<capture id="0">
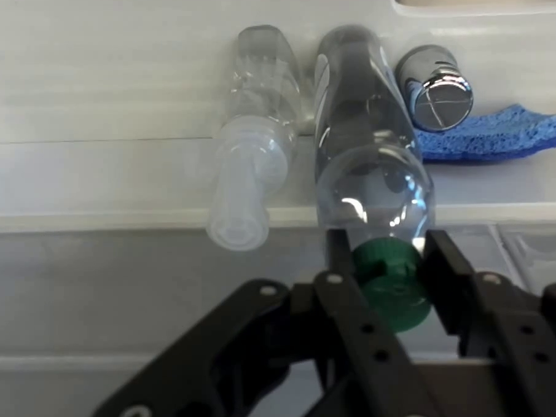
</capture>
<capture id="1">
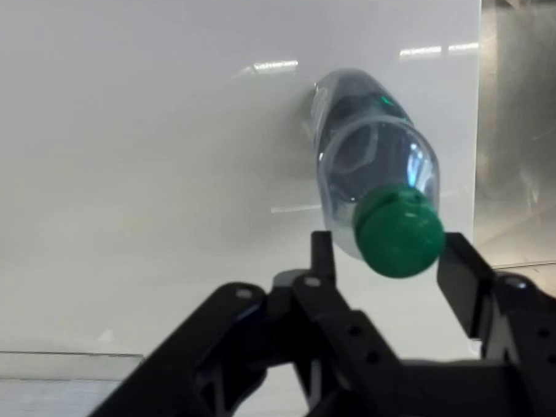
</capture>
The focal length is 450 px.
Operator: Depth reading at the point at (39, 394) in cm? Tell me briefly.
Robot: About 42.9 cm from the camera.
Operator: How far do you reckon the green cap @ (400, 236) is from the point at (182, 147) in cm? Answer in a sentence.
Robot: They're about 25.7 cm apart.
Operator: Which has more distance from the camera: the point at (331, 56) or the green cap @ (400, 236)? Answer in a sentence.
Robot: It's the point at (331, 56).
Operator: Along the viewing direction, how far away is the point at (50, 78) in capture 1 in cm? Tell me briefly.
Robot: Depth: 35.5 cm.
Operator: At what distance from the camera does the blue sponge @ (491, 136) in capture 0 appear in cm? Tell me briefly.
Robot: Estimated at 28.9 cm.
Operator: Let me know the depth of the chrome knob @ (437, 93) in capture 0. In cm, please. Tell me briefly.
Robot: Close to 28.6 cm.
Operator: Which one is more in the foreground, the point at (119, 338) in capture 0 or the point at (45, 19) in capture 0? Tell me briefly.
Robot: Should be the point at (119, 338) in capture 0.
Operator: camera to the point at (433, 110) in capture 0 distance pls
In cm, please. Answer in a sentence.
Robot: That's 29.2 cm.
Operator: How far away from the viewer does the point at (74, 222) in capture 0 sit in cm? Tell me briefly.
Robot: Approximately 30.3 cm.
